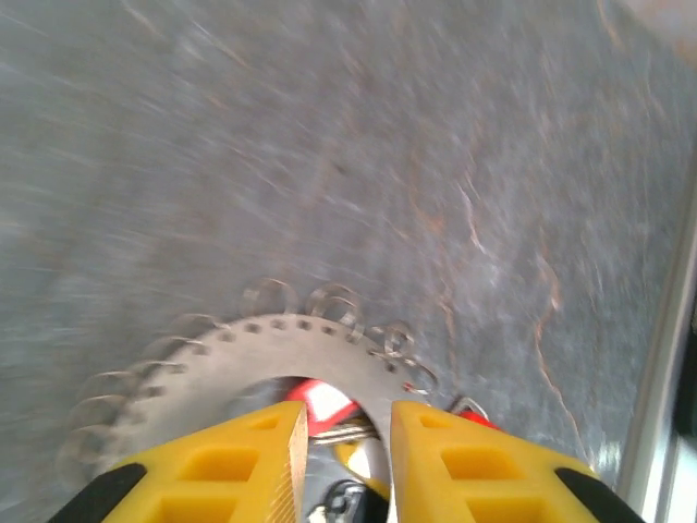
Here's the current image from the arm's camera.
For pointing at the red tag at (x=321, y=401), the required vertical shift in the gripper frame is down.
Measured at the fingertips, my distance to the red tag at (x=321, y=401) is 10 centimetres.
